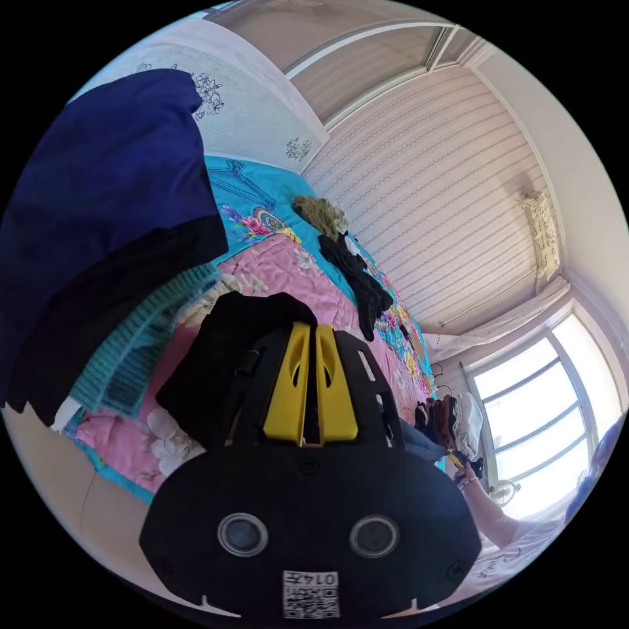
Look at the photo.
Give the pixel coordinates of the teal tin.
There isn't a teal tin in this view.
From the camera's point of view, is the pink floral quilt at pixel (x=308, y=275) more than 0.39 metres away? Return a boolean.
True
